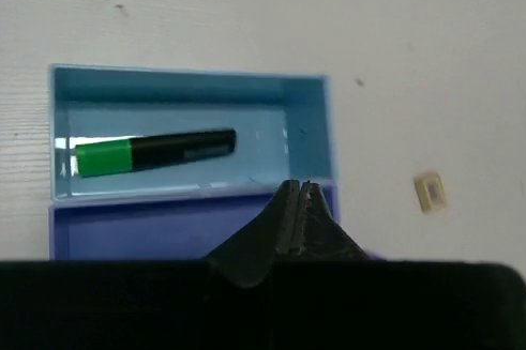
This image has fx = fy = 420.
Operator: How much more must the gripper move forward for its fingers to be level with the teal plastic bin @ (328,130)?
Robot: Roughly 10.5 cm.
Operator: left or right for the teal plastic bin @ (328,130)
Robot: Right.
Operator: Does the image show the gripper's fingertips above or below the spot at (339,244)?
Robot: Above.
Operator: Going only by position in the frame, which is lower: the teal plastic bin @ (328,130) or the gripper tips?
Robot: The gripper tips.
